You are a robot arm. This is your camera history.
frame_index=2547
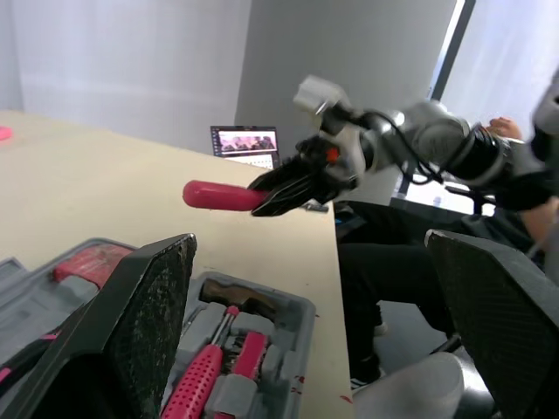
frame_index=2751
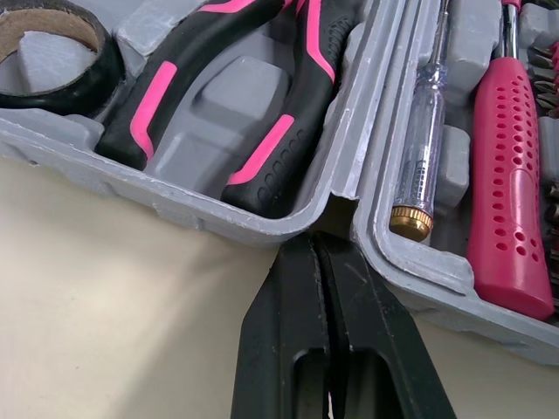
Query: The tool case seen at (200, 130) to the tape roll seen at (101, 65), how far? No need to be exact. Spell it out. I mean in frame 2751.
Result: three centimetres
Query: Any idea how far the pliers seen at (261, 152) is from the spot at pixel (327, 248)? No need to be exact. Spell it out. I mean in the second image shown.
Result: three centimetres
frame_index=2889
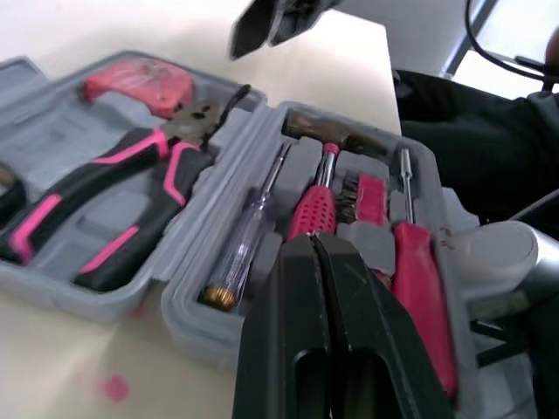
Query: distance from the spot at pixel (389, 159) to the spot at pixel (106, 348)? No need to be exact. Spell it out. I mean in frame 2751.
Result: nine centimetres
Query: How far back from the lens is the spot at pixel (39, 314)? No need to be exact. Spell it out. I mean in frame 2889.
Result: thirteen centimetres
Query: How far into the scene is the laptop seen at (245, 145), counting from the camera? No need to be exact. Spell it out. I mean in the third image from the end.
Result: one hundred ten centimetres
